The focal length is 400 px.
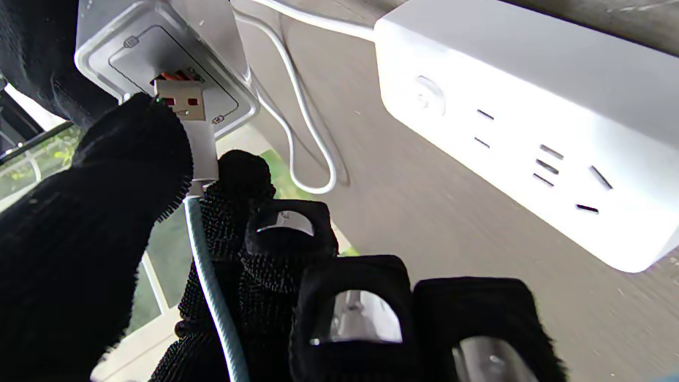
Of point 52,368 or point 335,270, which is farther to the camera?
point 335,270

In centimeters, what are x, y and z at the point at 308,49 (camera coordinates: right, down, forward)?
(-2.6, -11.5, 32.3)

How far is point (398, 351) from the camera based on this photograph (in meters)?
0.069

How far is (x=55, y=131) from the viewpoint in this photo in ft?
2.835

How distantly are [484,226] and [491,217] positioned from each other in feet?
0.043

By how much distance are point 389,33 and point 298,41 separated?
0.198m

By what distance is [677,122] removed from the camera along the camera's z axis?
99mm

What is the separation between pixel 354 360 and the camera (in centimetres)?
6.7

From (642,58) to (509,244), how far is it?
12.9cm

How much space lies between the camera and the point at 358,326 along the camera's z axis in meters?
0.070

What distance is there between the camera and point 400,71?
0.162 meters

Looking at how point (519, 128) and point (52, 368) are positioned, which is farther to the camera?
point (519, 128)

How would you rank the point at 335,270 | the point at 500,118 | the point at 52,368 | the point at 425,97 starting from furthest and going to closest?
the point at 425,97
the point at 500,118
the point at 335,270
the point at 52,368

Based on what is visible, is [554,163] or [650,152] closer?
[650,152]

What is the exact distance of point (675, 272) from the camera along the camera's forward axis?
5.81 inches

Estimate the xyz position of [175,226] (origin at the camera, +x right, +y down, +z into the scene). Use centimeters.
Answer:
(-27.6, 5.9, 64.3)

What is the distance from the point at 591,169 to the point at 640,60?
0.099 feet

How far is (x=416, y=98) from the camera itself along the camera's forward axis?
0.161 metres

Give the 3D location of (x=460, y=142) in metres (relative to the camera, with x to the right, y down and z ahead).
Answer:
(0.043, -0.018, 0.153)

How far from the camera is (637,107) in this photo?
103 mm

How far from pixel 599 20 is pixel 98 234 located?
0.139 metres

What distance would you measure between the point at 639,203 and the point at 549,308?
13.5 cm

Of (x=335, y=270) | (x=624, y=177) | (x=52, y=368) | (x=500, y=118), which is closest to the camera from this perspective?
(x=52, y=368)
